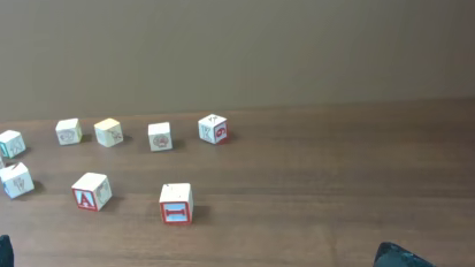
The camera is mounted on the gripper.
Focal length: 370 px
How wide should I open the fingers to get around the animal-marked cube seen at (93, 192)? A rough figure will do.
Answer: 5 centimeters
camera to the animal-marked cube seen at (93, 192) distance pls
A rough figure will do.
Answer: 41 centimeters
